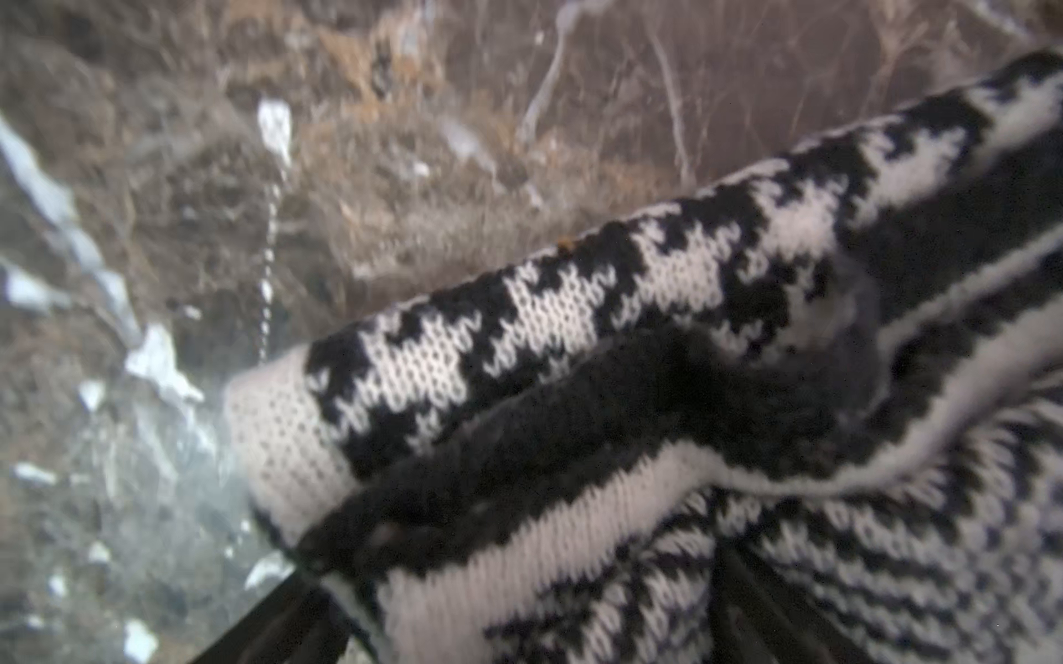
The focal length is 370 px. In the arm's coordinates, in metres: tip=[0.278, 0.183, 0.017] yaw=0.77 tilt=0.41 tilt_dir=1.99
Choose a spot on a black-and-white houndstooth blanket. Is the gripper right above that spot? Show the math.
Black-and-white houndstooth blanket: pixel (576, 299)
Going straight down, the gripper lands at: (524, 523)
Offset right in the image ≈ 0.003 m
Offset up in the image ≈ 0.058 m
Image right, in the arm's axes = (cos(yaw), sin(yaw)) = (cos(0.77), sin(0.77)) = (0.718, 0.696)
Image up, in the arm's axes = (-sin(yaw), cos(yaw)) = (-0.696, 0.718)
Move = offset right · image right + offset up · image up = 0.003 · (0.718, 0.696) + 0.058 · (-0.696, 0.718) = (-0.038, 0.044) m
New position = tip + move = (0.278, 0.183) + (-0.038, 0.044) = (0.240, 0.227) m
Length of the move = √((-0.038)² + 0.044²) = 0.058 m
Lined up (within 0.02 m)? 0.058 ≥ 0.02, so no
